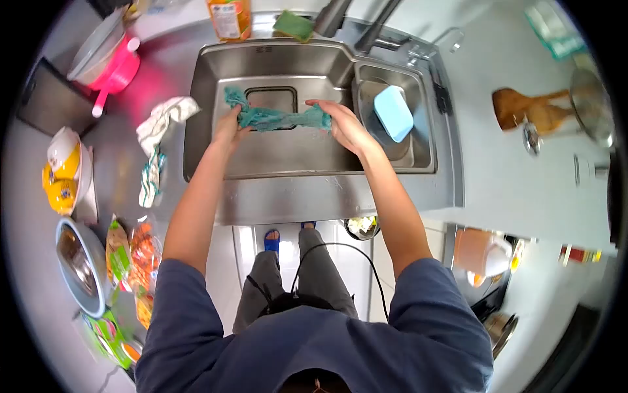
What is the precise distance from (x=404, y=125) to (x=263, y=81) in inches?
20.09

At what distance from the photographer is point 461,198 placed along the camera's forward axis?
0.53 m

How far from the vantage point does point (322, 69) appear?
0.61 meters

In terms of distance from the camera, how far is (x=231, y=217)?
0.56 m

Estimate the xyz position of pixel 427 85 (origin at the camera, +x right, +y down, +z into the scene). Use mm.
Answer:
(386, -383, 532)

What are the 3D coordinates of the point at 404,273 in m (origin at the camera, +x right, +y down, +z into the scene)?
(0.144, 0.122, 0.285)

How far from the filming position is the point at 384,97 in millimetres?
539

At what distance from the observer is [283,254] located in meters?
1.98

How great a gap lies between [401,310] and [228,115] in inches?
18.50

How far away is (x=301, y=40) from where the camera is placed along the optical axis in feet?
1.46

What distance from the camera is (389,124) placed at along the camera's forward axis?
554mm

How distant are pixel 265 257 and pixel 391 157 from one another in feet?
2.02

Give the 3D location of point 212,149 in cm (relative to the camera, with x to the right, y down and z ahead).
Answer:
(-19.3, -9.1, 33.7)

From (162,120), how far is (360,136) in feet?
1.55

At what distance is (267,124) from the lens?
0.40 meters

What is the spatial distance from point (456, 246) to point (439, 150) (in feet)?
1.08

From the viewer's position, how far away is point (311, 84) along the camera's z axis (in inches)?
25.72
